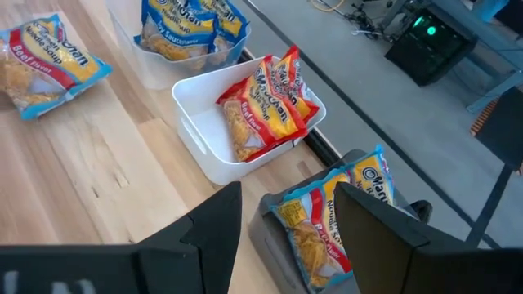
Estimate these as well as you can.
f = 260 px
Q: Would you say the white bin near (214, 155) is left or right of the gripper?
a. right
b. left
A: b.
Q: Tell me how much farther the gripper must advance to line up with the dark bin near (274, 240).
a. 336 mm
b. 74 mm
c. 158 mm
d. 35 mm
A: c.
Q: Compute the depth of the white bin near (214, 155) in camera coordinates.
a. 580 mm
b. 313 mm
A: b.
Q: Gripper-to-dark bin near (274, 240) alignment offset, please.
a. 2 mm to the left; 155 mm up
b. 2 mm to the left; 155 mm down
A: b.
